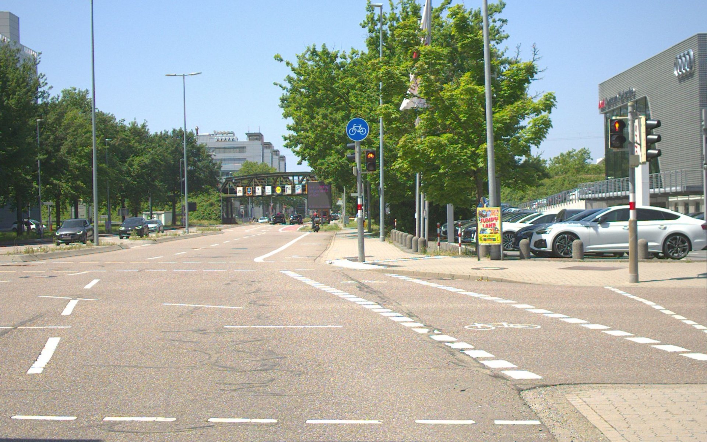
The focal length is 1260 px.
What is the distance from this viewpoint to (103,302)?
62.2 ft

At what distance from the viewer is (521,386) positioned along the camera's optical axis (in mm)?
10282

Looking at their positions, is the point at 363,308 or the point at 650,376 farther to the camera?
the point at 363,308

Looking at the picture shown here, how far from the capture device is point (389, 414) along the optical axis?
9.02 metres

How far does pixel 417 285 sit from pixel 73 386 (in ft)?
42.8

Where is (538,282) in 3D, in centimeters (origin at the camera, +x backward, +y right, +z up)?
(-2383, 354, -124)

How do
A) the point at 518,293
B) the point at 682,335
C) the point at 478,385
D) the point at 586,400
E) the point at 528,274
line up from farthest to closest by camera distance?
the point at 528,274 → the point at 518,293 → the point at 682,335 → the point at 478,385 → the point at 586,400

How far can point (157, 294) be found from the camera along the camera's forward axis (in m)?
21.0

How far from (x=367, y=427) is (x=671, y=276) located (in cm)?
1679

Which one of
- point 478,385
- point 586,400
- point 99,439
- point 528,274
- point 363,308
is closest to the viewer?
point 99,439

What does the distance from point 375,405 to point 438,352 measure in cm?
322

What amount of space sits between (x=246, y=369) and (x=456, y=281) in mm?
12960

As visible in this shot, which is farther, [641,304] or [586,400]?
[641,304]

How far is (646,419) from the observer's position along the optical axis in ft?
28.5

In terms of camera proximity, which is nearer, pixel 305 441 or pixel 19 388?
pixel 305 441

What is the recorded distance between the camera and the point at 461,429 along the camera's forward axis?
843 cm

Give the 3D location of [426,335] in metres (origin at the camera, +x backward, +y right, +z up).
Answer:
(-13.94, 0.83, -1.31)

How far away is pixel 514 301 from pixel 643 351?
20.1 feet

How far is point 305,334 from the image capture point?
14.2 m

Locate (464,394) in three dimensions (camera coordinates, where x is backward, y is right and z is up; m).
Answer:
(-9.90, 0.89, -1.39)

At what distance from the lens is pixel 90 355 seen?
12.2m

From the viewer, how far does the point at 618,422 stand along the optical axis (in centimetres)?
854

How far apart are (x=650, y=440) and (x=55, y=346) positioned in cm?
718
